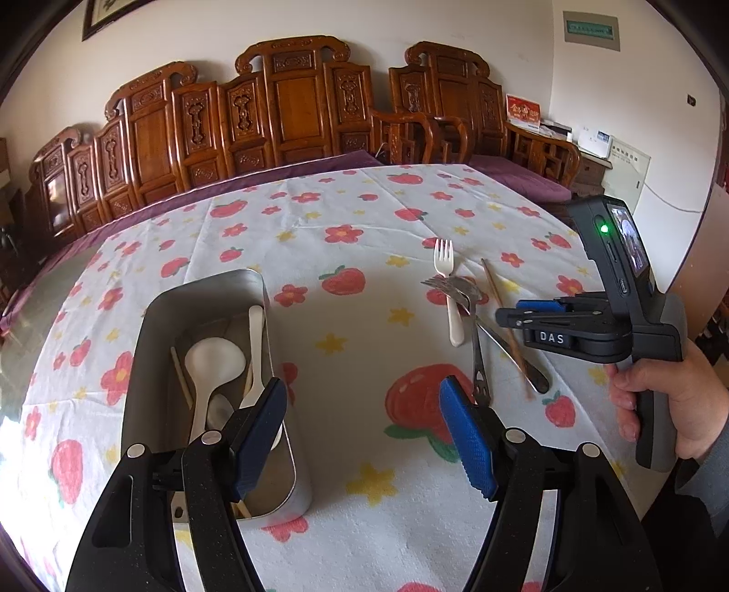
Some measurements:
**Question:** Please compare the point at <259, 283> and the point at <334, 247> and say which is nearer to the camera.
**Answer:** point at <259, 283>

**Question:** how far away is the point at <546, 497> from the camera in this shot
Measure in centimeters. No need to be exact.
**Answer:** 14

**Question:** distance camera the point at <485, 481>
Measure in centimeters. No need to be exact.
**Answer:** 6

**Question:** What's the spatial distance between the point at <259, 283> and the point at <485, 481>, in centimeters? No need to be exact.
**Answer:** 23

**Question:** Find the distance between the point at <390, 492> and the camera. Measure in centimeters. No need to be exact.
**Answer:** 16

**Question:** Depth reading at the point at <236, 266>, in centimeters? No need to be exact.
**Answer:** 34

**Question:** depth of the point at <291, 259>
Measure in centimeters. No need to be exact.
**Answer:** 34

